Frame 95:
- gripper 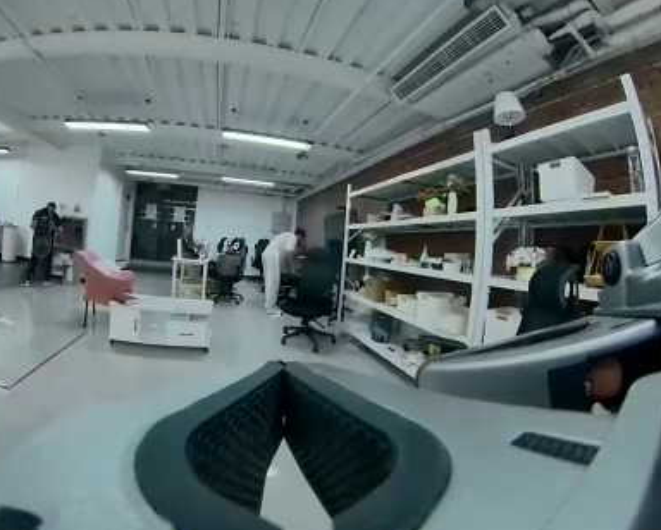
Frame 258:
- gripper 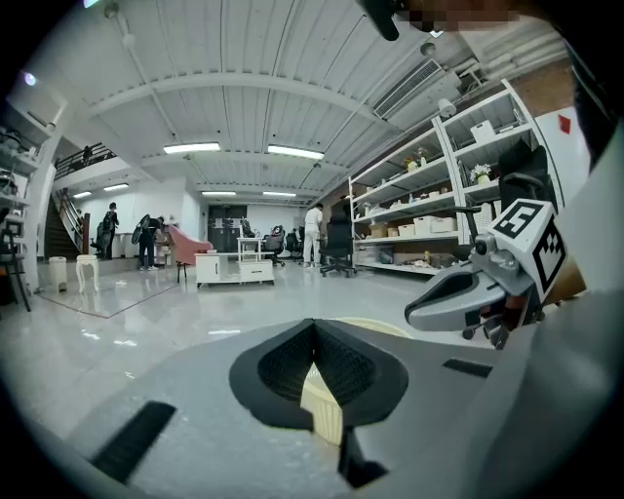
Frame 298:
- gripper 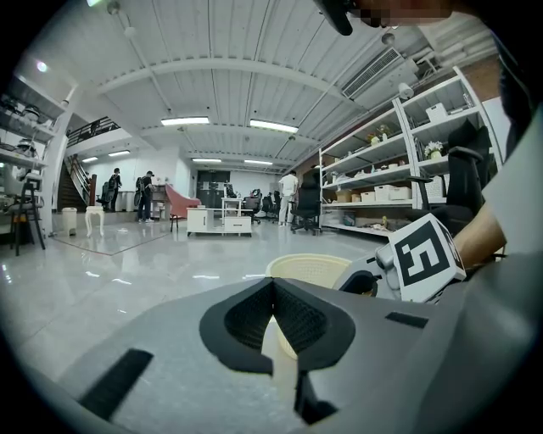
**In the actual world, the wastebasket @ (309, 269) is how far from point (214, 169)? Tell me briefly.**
That's roughly 600 cm.

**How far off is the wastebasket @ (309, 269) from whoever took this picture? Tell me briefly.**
Estimated at 43 cm.

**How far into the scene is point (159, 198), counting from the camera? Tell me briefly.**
Close to 362 cm.

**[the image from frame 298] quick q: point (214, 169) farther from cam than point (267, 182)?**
No

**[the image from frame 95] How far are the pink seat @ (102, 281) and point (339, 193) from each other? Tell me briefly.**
About 442 cm apart.

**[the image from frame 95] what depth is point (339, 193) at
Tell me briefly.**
Approximately 527 cm.

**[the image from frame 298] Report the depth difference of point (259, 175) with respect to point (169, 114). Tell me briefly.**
by 376 cm

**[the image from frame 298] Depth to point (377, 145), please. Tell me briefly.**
Point (377, 145) sits about 144 cm away.

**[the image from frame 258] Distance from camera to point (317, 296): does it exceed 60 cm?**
Yes

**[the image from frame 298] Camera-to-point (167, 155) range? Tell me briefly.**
Its depth is about 371 cm.

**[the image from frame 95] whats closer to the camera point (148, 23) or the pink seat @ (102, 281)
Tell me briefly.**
Point (148, 23), it seems.

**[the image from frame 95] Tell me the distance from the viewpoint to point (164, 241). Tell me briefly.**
513 cm from the camera.

